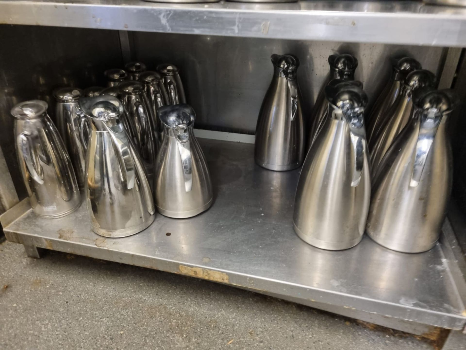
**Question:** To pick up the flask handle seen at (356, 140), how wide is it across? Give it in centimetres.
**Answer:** That'd be about 2.3 cm.

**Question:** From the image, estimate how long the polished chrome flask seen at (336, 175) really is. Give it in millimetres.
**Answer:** It comes to about 289 mm.

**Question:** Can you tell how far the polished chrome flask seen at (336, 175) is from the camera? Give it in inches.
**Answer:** 31.2 in or so.

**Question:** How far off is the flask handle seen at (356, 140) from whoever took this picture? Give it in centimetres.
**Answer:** The depth is 76.7 cm.

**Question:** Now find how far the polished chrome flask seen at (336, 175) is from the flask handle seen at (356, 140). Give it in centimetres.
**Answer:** Estimated: 6.8 cm.

